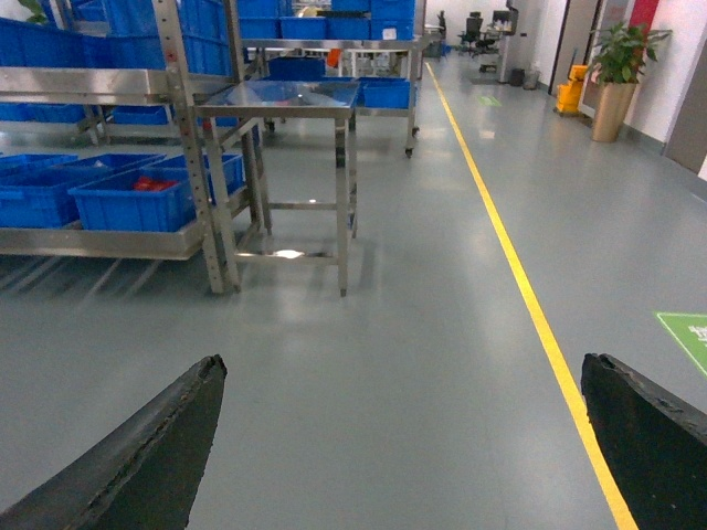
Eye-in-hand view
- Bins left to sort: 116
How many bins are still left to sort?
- 116 bins
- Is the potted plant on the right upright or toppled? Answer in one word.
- Upright
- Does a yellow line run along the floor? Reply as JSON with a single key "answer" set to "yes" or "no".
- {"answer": "yes"}
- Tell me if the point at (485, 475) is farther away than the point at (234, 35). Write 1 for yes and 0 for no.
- 0
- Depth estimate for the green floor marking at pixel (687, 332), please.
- I'd say 1.7 m.
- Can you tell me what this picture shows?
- An indoor work area with metal shelving full of blue bins on the left, an open floor, and two dark gripper fingers in the foreground.
